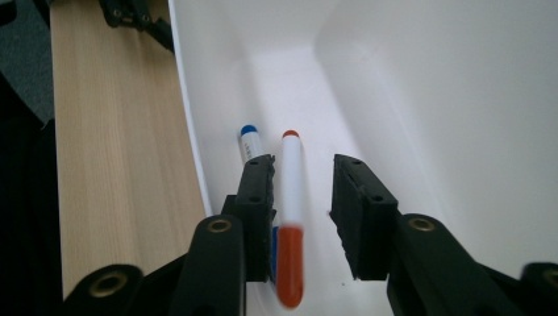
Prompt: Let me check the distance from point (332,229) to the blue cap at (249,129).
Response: That's roughly 10.6 cm.

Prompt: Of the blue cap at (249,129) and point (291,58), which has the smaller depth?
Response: The blue cap at (249,129) is closest.

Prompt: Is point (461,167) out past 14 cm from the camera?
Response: Yes

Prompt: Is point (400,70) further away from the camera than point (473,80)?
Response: Yes

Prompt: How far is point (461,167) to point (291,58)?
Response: Straight line: 17.8 cm.

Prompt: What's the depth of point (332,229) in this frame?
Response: I'd estimate 22.8 cm.

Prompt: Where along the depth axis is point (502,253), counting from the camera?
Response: Looks like 22.0 cm.

